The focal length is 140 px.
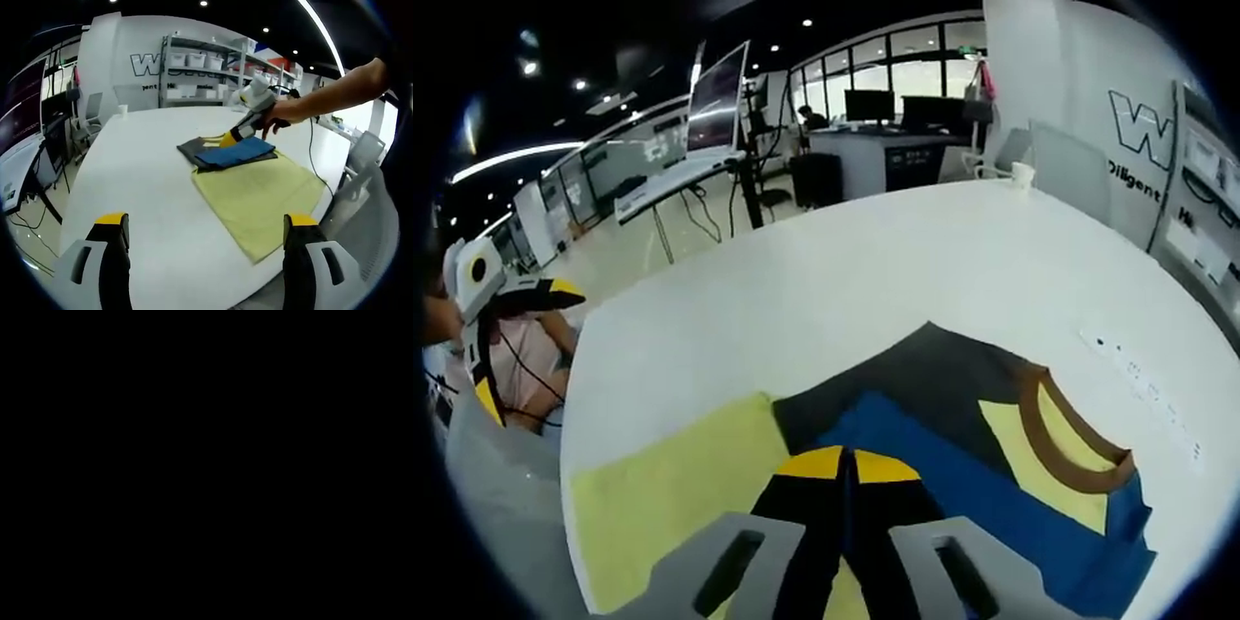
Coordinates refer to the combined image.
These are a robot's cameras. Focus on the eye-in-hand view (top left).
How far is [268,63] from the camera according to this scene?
2.63 meters

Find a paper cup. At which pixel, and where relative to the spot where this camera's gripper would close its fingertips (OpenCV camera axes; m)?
(122,111), offset (-0.578, -0.341, 0.635)

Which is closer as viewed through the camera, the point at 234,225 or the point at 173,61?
the point at 234,225

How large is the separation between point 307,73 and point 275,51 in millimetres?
2151

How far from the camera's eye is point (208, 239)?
0.18 m

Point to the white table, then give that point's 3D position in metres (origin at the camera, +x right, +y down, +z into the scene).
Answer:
(142, 180), at (-0.153, 0.061, 0.284)

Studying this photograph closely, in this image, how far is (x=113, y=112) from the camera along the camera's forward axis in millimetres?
1968

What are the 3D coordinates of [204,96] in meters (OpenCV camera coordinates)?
(-0.080, -1.102, 2.449)

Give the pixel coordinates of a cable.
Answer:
(311, 150)

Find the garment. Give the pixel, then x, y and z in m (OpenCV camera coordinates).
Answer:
(229,153), at (0.064, -0.004, 0.429)

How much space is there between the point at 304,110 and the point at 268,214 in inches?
10.03

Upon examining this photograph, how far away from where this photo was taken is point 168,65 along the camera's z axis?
1.76 m

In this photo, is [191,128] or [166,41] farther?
[166,41]

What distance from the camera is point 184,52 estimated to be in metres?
2.19

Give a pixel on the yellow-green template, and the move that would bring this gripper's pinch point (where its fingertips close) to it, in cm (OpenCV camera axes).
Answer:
(258,194), offset (11.1, 3.6, 15.5)

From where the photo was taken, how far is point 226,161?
0.38 m

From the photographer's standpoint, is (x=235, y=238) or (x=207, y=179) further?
(x=207, y=179)

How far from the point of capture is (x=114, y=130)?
0.56 meters

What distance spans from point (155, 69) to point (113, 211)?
271.8 centimetres

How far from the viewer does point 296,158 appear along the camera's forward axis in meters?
0.45

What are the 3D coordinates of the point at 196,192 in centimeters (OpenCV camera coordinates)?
(-2.6, 7.9, 27.4)

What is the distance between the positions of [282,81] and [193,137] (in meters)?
4.11
